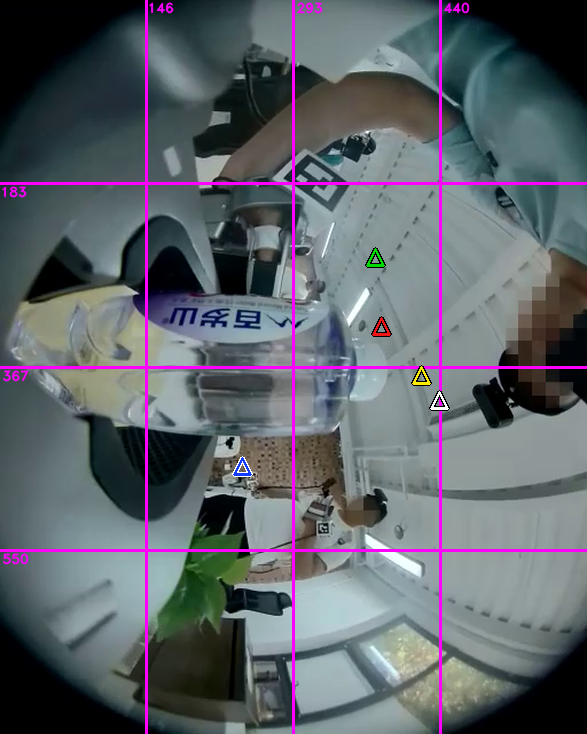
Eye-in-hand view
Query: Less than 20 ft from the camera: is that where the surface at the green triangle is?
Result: Yes
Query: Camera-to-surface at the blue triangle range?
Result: Roughly 8.9 ft.
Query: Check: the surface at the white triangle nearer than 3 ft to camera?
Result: No
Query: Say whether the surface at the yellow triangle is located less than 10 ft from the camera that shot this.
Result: Yes
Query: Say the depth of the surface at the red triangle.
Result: Depth: 9.6 ft.
